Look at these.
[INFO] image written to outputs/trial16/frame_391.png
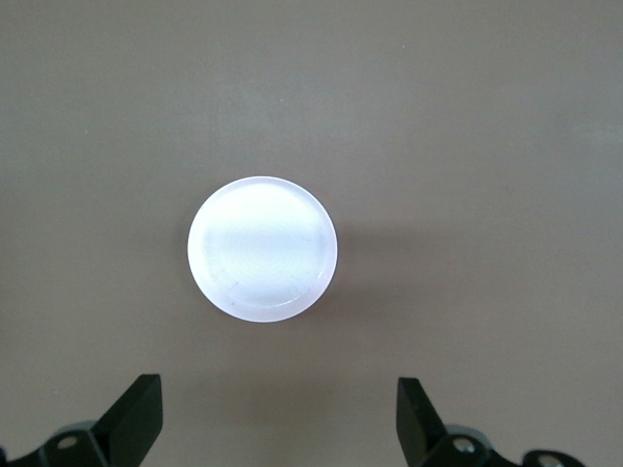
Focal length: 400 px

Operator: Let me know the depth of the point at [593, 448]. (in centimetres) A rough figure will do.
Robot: Approximately 57 cm.
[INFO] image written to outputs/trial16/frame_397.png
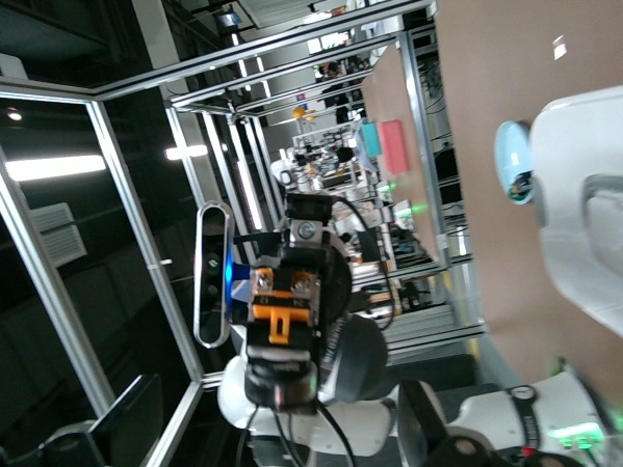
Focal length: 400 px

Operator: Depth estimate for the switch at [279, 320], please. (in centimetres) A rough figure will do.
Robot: Approximately 28 cm.
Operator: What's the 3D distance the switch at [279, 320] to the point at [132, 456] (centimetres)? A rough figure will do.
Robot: Approximately 16 cm.
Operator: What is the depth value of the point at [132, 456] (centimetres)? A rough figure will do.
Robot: Approximately 12 cm.
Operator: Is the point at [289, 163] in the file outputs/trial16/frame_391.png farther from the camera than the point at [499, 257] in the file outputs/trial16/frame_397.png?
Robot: No.
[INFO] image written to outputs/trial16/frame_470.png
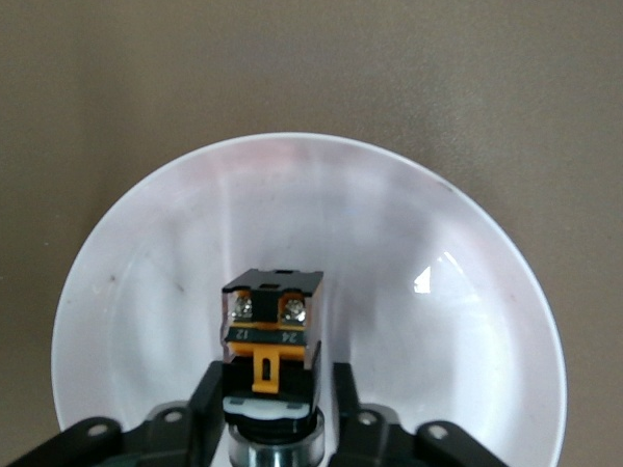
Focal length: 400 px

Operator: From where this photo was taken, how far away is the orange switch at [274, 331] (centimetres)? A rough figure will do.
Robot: Approximately 12 cm.
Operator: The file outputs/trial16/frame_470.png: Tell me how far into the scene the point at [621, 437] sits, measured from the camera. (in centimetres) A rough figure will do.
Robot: Approximately 15 cm.
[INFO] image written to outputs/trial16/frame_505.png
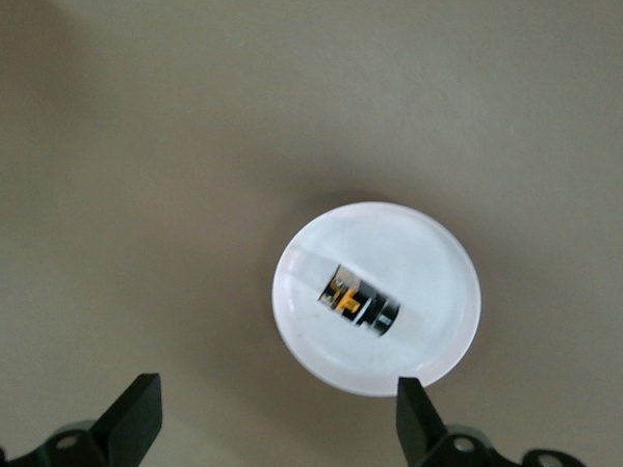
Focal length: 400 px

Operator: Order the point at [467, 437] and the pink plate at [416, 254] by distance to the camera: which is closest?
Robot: The point at [467, 437].
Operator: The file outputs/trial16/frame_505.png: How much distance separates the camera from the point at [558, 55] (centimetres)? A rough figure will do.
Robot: Approximately 30 cm.
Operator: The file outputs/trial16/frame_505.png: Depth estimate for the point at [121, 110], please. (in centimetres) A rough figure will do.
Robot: Approximately 39 cm.
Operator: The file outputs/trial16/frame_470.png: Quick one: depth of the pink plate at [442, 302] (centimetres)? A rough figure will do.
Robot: Approximately 14 cm.
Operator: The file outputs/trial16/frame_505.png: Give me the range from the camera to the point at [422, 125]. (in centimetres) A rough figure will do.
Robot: Approximately 33 cm.
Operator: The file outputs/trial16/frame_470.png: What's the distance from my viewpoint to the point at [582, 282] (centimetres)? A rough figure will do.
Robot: Approximately 14 cm.
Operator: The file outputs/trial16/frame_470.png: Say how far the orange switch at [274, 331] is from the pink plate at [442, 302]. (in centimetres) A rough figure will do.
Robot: Approximately 6 cm.
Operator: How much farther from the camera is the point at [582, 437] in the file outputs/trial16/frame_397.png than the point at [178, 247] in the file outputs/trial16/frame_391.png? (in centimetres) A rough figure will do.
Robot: 28 cm.
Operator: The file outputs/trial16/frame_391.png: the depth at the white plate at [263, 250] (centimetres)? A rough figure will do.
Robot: Approximately 51 cm.
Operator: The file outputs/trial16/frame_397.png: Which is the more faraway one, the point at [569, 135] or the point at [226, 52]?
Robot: The point at [226, 52].
